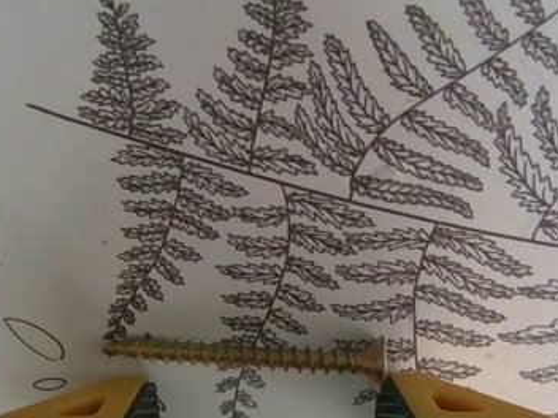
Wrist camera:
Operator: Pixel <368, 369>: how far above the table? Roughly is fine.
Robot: ~0 cm
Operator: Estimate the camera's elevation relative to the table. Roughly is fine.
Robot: ~7 cm
